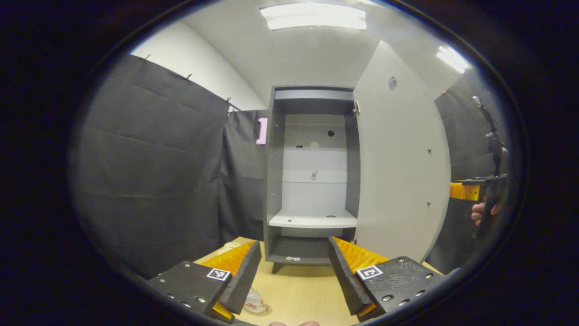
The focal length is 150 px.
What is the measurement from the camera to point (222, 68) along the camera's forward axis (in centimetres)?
178.5

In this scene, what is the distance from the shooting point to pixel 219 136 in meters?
1.336

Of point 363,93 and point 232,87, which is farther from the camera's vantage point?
point 232,87

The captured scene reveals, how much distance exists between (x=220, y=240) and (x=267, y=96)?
342.5cm

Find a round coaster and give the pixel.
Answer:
(263, 310)

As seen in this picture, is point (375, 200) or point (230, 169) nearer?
point (375, 200)

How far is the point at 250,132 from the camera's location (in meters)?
1.398

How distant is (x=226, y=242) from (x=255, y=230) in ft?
1.202

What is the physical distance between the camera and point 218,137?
132.7 centimetres

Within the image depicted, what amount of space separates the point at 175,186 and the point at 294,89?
3.530ft

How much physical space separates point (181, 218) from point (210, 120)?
104.1 centimetres

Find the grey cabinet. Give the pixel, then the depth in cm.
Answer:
(274, 171), 65.2 cm

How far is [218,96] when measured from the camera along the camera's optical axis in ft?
4.314

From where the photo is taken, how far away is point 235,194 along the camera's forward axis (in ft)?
3.937

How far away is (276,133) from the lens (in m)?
0.658

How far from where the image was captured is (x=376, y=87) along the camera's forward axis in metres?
0.342

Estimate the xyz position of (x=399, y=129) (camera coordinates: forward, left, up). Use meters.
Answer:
(0.270, -0.273, 0.099)

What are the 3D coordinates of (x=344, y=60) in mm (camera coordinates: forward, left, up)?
(1701, -963, 1998)
